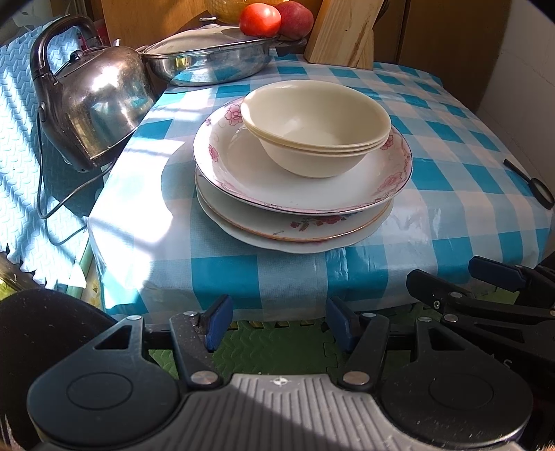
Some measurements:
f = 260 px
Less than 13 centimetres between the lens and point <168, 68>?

no

